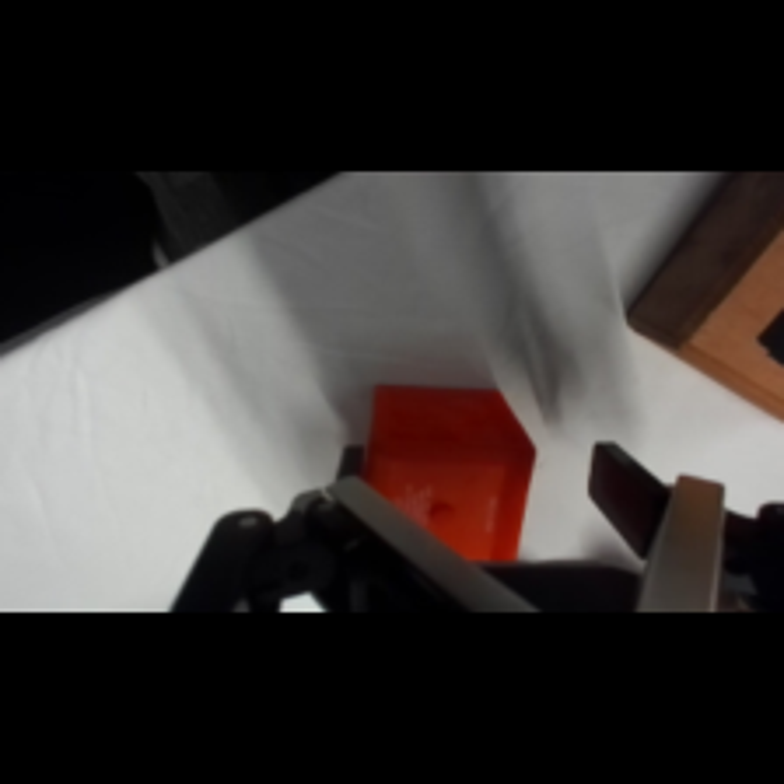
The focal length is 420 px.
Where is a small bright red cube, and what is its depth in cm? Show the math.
Pixel: (453, 477)
Edges: (364, 457), (530, 482)
Apparent span = √((530 − 364)² + (482 − 457)²) = 168 px
Real span ≈ 5.6 cm
Depth = focal length × real span / apparent span = 420 × 5.6 / 168 = 14.0 cm
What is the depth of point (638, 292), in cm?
16.8
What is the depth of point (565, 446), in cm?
19.1
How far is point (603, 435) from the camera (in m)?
0.189
